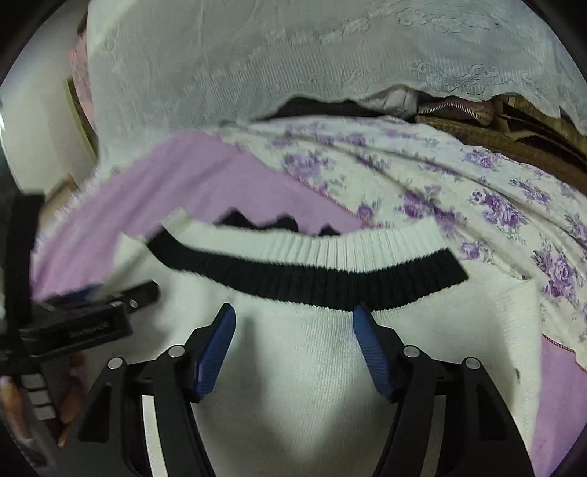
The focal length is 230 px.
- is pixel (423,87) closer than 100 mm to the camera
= no
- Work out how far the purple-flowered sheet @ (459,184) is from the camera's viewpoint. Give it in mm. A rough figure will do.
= 176
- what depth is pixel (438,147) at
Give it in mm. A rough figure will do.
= 207
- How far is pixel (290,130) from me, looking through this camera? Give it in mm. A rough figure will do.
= 341
